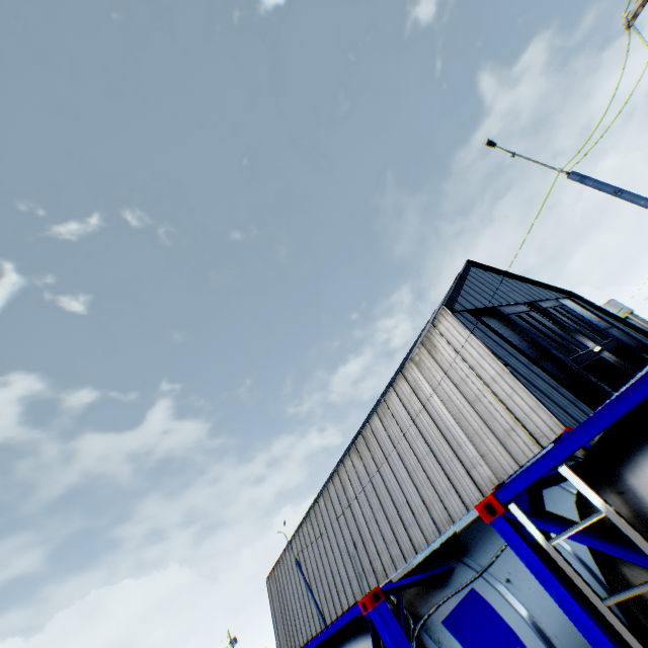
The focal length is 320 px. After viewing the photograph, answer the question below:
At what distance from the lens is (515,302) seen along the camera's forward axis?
25734 mm

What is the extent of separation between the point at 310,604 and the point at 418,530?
70.3ft

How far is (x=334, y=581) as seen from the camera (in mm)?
29062

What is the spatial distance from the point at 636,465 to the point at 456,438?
1819 centimetres

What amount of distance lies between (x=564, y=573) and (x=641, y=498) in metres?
0.76

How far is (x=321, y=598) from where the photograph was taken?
31.2 meters

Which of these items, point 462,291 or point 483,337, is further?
point 462,291

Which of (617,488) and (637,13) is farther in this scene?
(637,13)

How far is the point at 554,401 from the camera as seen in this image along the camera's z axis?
15594 mm

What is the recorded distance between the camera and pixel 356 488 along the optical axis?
2678cm

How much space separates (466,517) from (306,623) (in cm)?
4039

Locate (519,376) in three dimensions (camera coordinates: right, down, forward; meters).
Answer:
(9.95, 2.65, 16.45)

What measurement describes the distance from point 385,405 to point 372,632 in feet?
68.3

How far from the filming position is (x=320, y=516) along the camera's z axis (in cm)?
3219

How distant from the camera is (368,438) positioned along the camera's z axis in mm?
25734

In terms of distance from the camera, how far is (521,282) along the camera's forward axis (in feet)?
102

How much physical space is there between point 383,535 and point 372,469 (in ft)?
14.4

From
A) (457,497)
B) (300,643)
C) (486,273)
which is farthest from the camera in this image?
(300,643)

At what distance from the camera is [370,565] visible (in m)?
24.7

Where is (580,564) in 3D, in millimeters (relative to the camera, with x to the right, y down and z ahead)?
(3964, 3714, 5004)

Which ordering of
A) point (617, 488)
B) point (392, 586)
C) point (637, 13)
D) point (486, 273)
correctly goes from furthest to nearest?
point (486, 273) > point (637, 13) > point (392, 586) > point (617, 488)

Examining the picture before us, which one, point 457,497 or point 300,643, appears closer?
point 457,497

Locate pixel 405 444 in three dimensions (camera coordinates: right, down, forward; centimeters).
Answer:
(551, 818, 2191)
